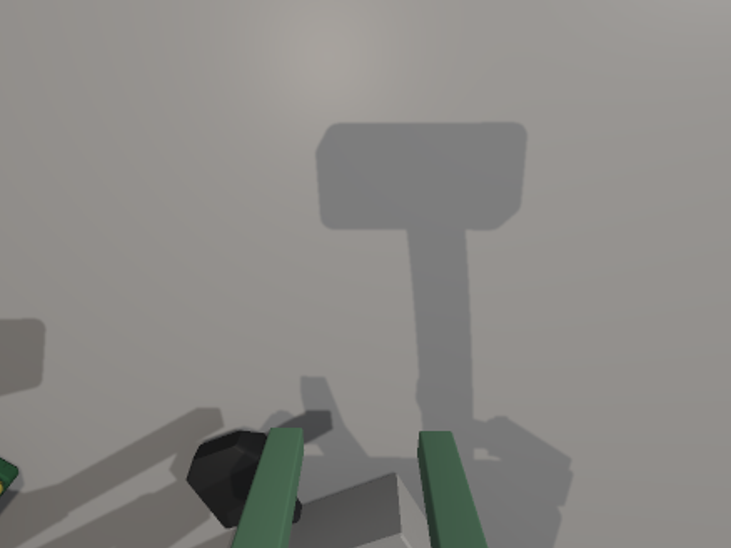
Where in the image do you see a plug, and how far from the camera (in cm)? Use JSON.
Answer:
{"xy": [229, 475], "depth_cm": 13.2}

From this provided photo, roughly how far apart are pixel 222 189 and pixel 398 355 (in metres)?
0.076

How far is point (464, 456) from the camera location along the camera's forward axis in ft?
0.472

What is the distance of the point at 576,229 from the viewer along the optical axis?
110 millimetres

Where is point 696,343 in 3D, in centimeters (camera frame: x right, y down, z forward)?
(10.6, 2.2, 12.5)

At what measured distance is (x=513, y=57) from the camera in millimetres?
93

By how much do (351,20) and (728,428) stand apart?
7.12 inches

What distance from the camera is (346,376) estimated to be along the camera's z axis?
13.0 centimetres

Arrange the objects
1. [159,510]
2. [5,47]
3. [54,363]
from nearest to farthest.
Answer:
[5,47]
[54,363]
[159,510]

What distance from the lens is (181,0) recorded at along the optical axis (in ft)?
0.287

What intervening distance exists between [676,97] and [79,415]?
0.213 meters

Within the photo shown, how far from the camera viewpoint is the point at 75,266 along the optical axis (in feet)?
0.376

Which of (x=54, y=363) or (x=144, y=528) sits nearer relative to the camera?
(x=54, y=363)

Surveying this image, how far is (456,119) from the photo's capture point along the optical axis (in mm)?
98

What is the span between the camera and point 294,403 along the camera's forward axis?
0.442 feet

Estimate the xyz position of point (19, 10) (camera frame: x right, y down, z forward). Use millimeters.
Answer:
(-87, -66, 88)

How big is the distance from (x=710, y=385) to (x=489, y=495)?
85mm

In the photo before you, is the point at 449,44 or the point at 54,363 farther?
the point at 54,363
